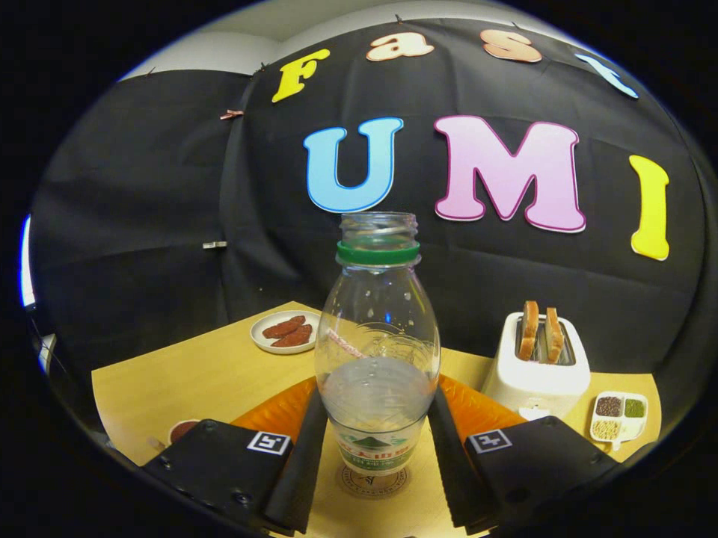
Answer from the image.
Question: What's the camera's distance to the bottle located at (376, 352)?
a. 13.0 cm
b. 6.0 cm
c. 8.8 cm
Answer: c.

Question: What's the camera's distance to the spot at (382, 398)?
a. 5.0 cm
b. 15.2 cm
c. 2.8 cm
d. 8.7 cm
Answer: d.

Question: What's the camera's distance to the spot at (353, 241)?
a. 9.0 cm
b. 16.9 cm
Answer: a.

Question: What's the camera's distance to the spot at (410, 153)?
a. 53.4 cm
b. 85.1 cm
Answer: a.

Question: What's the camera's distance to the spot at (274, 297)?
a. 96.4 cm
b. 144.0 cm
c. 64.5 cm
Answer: a.

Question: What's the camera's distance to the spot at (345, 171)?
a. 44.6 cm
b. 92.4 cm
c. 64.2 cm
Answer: c.

